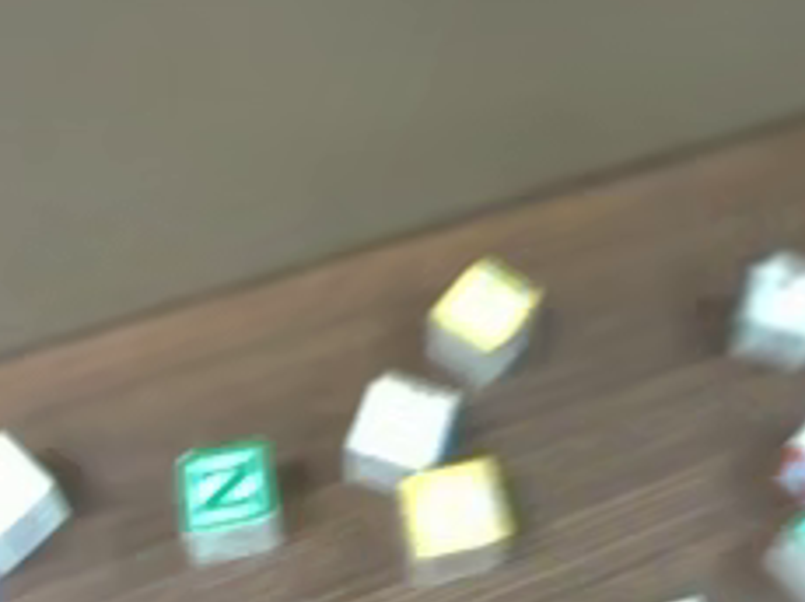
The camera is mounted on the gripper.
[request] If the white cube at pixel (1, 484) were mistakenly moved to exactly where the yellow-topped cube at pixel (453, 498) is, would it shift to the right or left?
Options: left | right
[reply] right
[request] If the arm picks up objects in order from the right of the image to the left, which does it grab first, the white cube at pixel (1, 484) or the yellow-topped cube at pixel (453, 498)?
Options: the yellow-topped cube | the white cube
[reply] the yellow-topped cube
